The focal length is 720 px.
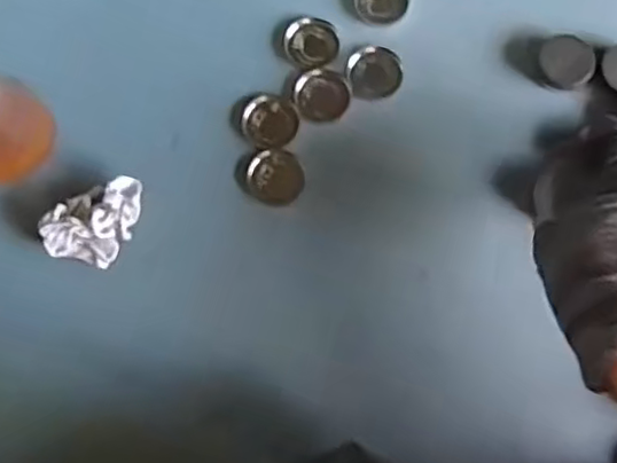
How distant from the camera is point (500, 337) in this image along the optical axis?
0.40 metres

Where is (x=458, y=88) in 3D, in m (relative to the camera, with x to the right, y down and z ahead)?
(0.091, -0.087, 0.423)

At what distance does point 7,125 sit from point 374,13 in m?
0.23

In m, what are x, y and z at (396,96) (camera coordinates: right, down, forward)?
(0.054, -0.083, 0.428)

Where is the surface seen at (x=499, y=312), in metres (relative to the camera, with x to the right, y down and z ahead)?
(0.108, 0.044, 0.403)

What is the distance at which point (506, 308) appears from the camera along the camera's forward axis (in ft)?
1.32

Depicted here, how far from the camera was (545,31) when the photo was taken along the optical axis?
1.401 feet

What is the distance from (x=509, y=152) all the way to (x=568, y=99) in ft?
0.16

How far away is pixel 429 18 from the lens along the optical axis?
17.18 inches

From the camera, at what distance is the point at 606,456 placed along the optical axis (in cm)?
37.9

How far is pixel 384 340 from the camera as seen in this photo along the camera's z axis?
407 millimetres

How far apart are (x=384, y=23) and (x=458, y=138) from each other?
90 millimetres

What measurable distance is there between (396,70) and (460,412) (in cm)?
20.1

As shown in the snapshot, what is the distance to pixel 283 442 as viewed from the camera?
1.313ft

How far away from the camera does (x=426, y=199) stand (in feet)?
1.35

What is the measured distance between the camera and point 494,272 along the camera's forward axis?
404mm
